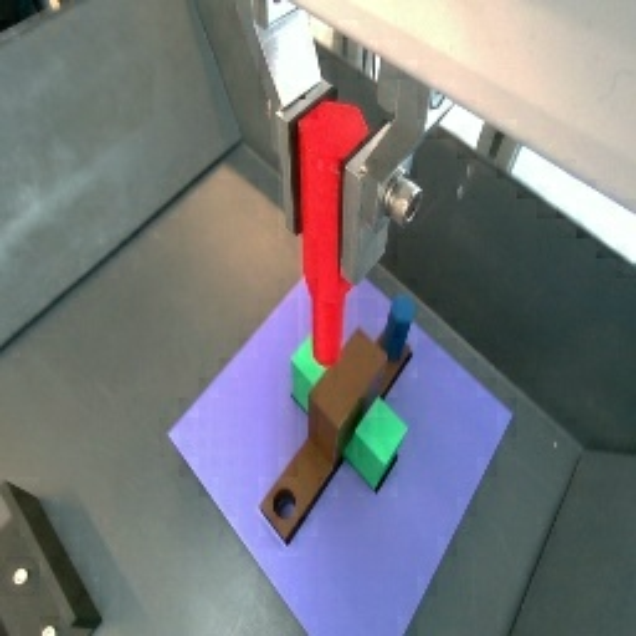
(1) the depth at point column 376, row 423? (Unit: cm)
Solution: I'd say 30cm.
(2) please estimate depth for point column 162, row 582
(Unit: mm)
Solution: That's 352mm.
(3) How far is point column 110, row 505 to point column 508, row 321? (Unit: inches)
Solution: It comes to 17in.
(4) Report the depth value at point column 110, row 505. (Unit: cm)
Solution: Maybe 38cm.
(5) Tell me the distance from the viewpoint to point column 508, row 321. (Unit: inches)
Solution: Maybe 16in.
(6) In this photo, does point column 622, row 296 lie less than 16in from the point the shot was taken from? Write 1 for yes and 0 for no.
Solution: 1
